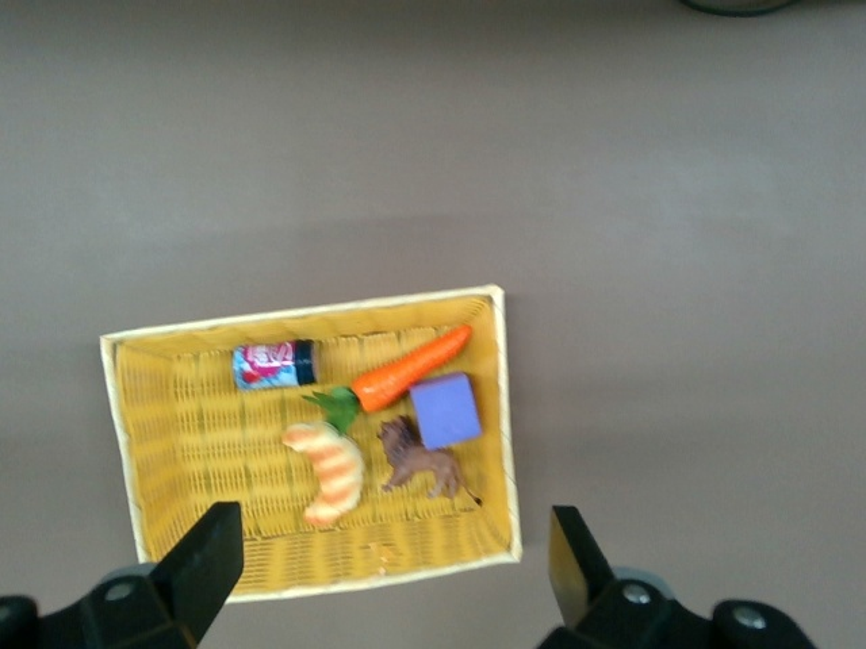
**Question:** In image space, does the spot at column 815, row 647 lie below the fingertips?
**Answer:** yes

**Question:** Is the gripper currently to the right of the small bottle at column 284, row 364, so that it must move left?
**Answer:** yes

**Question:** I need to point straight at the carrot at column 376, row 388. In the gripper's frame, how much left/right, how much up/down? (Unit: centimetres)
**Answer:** 4.7 centimetres left and 4.9 centimetres down

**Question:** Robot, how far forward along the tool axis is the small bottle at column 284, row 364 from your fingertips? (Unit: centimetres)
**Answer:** 36.0 centimetres

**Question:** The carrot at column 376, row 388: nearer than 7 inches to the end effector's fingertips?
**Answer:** no

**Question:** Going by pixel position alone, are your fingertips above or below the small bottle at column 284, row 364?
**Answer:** below

